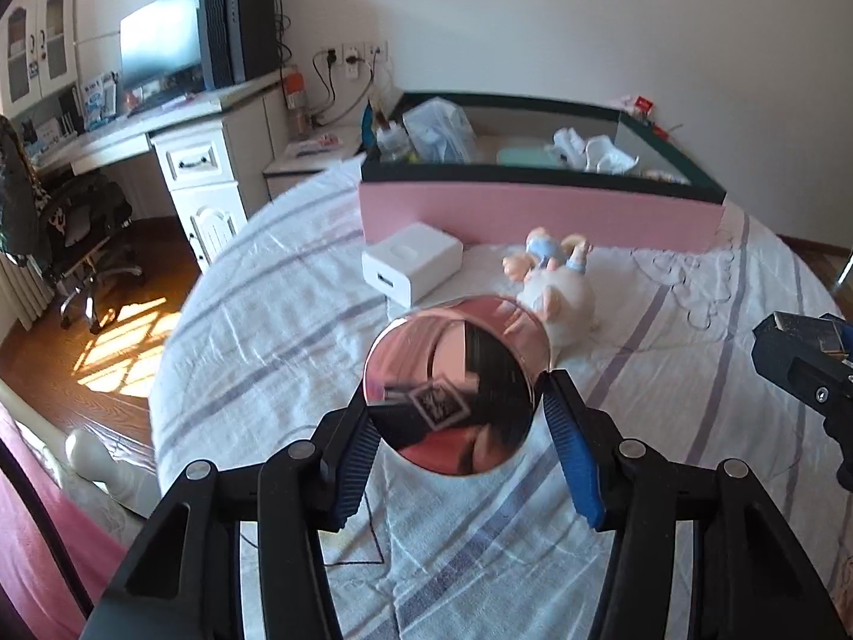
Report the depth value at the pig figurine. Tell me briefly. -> Its depth is about 0.164 m.
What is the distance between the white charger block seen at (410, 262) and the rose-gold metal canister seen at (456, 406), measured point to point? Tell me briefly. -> About 0.125 m apart.
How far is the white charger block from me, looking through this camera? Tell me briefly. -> 0.206 m.
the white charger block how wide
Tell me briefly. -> That'd be about 0.056 m.
